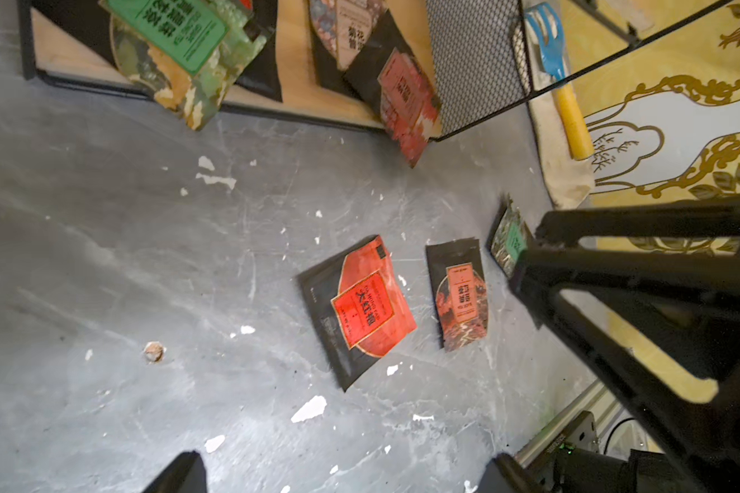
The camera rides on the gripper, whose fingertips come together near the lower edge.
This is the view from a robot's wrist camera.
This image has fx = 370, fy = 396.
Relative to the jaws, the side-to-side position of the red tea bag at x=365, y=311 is 21 mm right.
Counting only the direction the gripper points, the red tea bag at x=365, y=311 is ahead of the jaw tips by 171 mm.
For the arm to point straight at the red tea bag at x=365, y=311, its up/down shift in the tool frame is 68 mm down.
